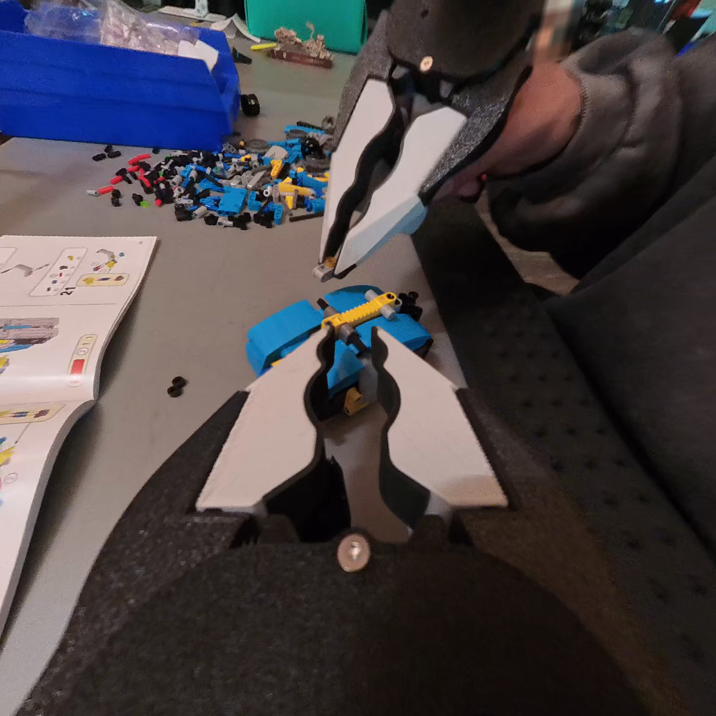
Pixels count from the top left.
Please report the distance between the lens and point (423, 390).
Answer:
Approx. 94 millimeters
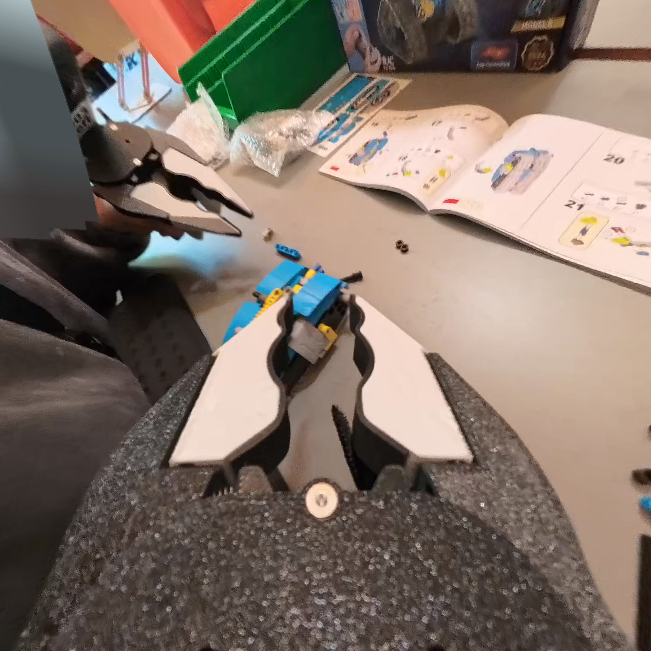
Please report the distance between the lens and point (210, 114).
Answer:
Approx. 468 millimeters
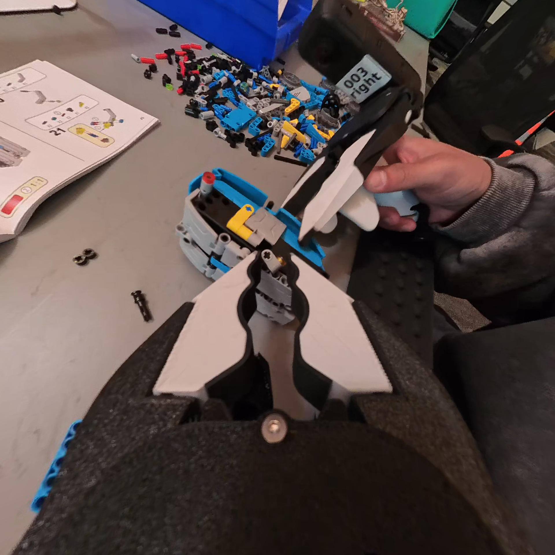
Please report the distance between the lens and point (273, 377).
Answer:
Approx. 185 millimeters
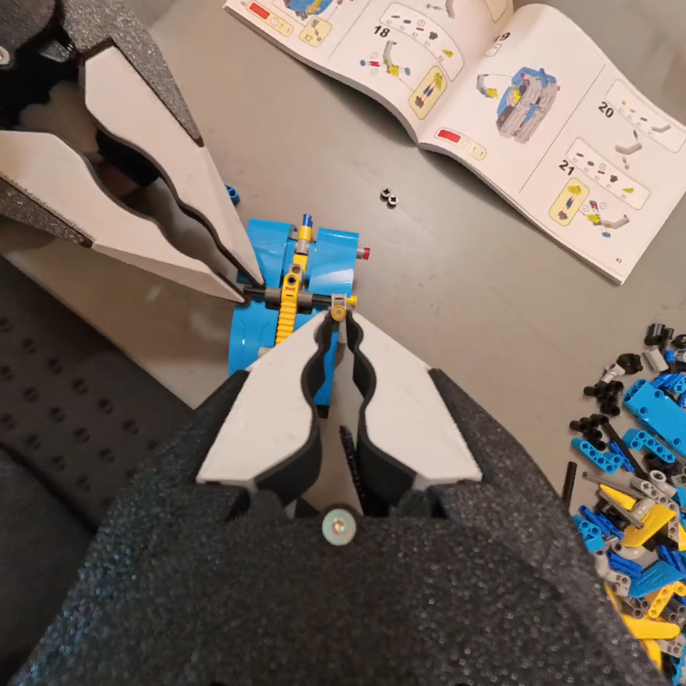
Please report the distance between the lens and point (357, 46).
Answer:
Approx. 208 millimeters
